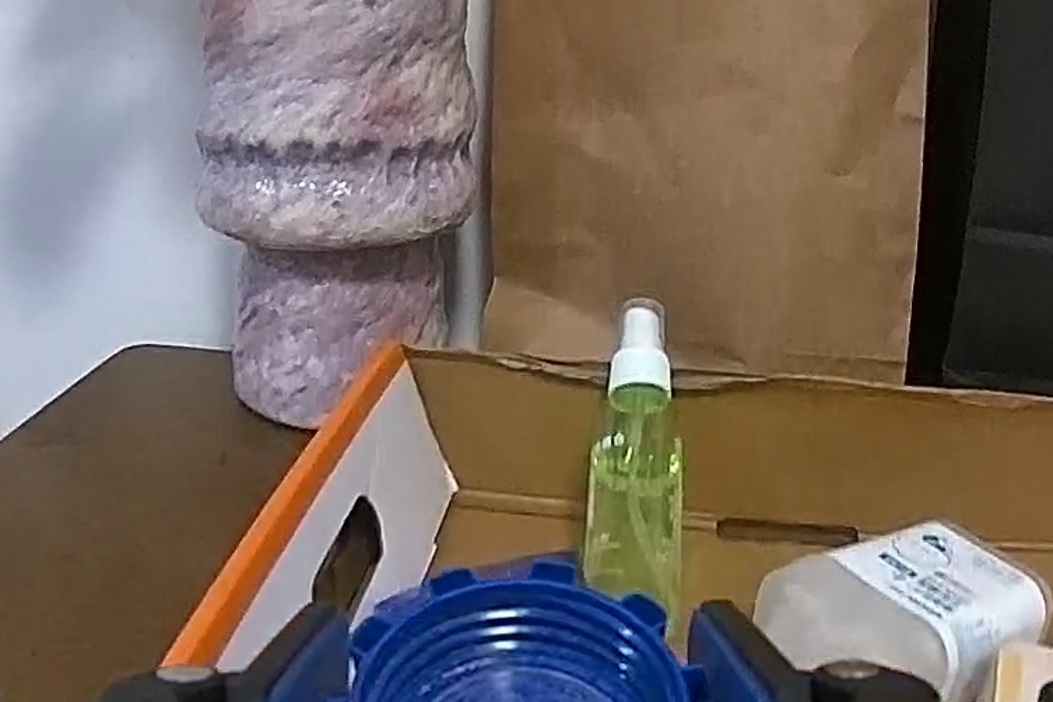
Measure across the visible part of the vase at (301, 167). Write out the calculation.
Physical size ≈ 12.6 cm
Edges: (202, 167), (476, 167)
Size in pixels = 476 - 202 = 274 px
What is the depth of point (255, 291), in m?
0.482
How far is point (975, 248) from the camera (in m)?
0.407
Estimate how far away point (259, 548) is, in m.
0.262
